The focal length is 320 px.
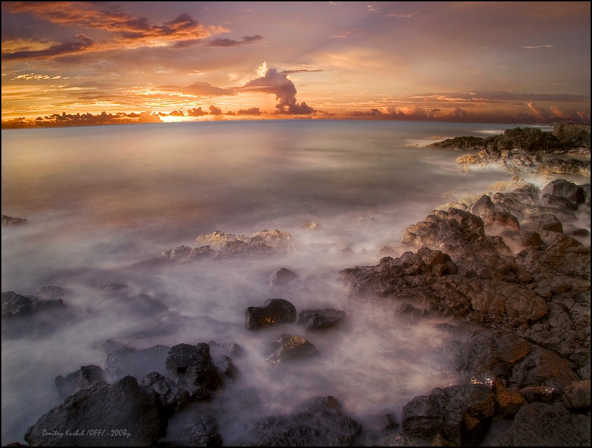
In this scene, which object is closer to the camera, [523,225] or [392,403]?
[392,403]

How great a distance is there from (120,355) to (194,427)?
67.9 inches

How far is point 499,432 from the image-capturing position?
3.00m

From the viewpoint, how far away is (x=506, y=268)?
509 centimetres

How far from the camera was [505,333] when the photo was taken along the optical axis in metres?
3.94

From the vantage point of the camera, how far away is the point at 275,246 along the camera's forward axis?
733 cm

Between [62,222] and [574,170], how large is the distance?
1837 cm

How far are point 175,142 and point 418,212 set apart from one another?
23930 millimetres

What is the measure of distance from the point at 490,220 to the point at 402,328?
14.7ft

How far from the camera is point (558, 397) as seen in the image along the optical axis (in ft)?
10.2

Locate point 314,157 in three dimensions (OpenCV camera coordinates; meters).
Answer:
(1.16, -4.06, 19.36)

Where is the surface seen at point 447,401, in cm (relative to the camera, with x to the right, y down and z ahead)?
(150, 177, 314)

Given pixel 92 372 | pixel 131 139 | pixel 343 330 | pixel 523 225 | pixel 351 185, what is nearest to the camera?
pixel 92 372

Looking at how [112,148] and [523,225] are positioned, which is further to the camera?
[112,148]

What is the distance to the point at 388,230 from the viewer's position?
8352 mm

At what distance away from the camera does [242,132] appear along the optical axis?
37.7 meters

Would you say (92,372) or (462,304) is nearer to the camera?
(92,372)

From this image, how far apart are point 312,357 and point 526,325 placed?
2873mm

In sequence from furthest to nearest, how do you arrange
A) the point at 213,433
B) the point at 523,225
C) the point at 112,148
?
the point at 112,148
the point at 523,225
the point at 213,433

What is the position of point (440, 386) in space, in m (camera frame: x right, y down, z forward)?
(1.66, 1.87, 3.62)

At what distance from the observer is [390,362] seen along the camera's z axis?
160 inches

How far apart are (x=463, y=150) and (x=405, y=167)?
17.5ft

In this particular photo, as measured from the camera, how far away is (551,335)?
157 inches
